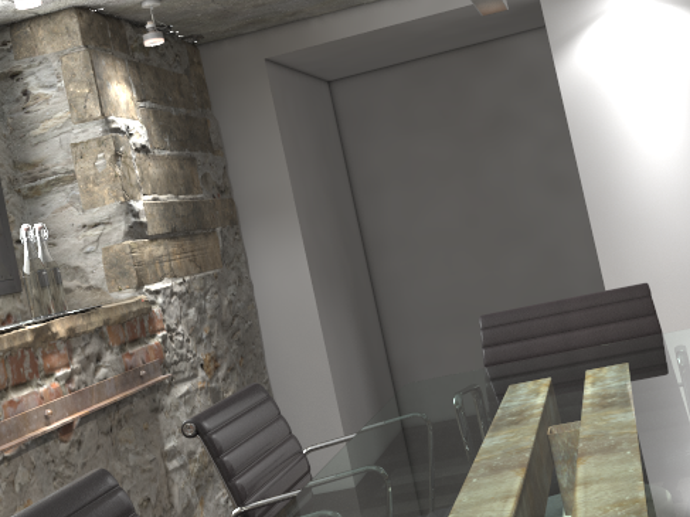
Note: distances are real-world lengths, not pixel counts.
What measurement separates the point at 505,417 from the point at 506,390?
0.36m

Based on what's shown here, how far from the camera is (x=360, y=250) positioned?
703 centimetres

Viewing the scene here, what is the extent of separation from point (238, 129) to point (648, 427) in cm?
393

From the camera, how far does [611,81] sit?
547 centimetres

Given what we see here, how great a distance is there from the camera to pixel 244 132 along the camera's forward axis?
5.82 m

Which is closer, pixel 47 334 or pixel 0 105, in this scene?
pixel 47 334

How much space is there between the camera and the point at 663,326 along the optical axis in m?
5.49

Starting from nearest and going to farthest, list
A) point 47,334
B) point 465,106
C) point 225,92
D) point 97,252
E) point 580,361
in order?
point 580,361, point 47,334, point 97,252, point 225,92, point 465,106

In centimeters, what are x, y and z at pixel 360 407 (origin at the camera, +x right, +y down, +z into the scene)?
(8, 73, 625)

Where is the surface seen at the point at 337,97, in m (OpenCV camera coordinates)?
(-0.04, -0.92, 7.10)

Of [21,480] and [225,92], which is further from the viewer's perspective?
[225,92]

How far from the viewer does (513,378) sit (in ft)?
10.00

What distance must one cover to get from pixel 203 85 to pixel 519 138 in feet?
6.57

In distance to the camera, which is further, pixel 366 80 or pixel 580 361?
pixel 366 80

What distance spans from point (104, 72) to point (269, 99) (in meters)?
1.32

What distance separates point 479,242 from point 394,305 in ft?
1.96

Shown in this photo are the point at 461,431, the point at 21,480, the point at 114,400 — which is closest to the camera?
the point at 461,431

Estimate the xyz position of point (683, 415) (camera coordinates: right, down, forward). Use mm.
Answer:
(577, 267, 2152)

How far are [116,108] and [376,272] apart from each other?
2763mm

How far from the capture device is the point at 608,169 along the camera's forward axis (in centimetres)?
549

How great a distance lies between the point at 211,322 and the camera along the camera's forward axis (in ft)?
17.0

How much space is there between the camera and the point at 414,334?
7102mm

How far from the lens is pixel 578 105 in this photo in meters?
5.50
